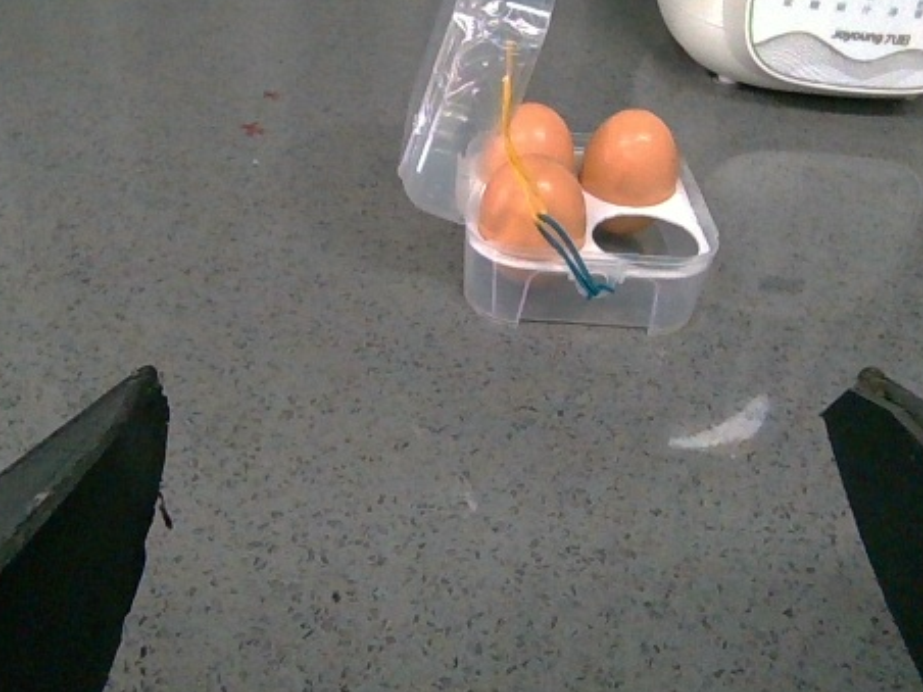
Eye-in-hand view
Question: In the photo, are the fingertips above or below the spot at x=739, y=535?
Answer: above

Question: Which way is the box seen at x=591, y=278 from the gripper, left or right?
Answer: right

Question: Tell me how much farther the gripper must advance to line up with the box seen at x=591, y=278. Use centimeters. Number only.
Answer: 17

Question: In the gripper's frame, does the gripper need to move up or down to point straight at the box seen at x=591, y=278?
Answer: down

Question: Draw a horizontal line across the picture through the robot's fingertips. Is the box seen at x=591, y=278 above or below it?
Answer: above

